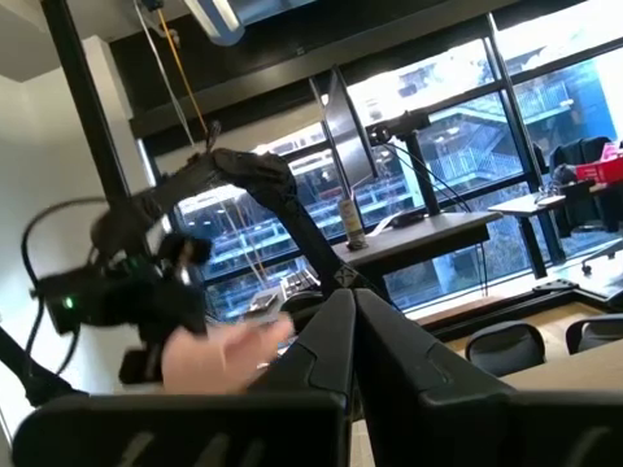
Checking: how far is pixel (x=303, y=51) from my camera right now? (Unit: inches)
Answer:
133.5
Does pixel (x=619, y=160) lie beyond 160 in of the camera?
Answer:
No.
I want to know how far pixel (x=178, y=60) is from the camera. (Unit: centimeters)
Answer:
343.0
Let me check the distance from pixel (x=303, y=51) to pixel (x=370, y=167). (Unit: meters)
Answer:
2.575
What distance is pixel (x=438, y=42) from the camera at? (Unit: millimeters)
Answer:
3444
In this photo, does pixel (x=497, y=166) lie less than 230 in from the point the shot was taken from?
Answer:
Yes.
